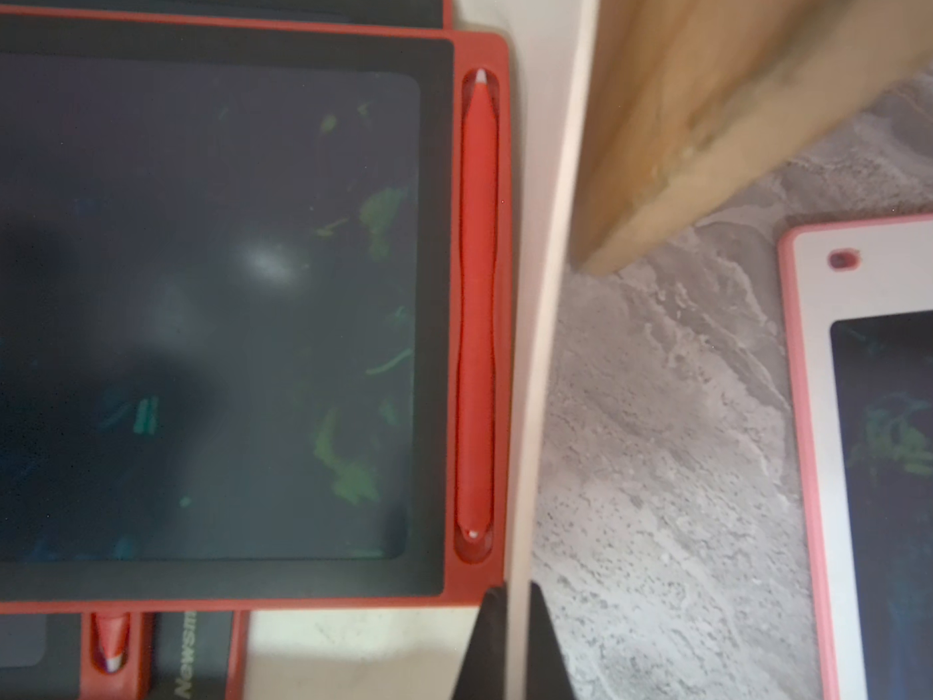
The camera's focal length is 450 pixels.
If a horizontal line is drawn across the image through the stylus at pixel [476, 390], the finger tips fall below it.
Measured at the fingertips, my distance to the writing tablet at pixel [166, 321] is 106 mm.
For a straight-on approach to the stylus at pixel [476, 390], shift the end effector 9 mm left and 27 mm up.
